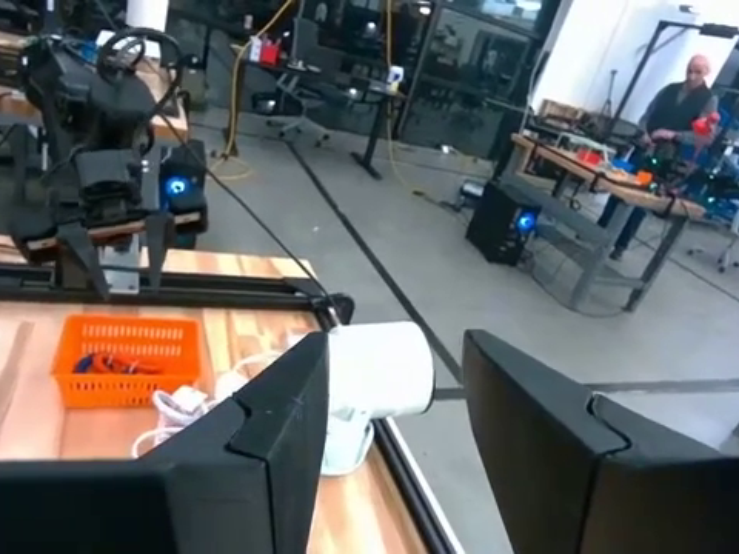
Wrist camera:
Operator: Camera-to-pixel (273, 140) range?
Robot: 15.5 ft
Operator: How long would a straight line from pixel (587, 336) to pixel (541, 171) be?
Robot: 4.3 ft
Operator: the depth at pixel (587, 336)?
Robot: 9.6 ft
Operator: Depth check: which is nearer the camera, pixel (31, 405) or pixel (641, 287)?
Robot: pixel (31, 405)
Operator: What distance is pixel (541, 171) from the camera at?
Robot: 12.0 ft
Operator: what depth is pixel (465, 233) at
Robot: 12.5 ft
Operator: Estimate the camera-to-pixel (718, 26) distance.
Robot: 10.2 ft
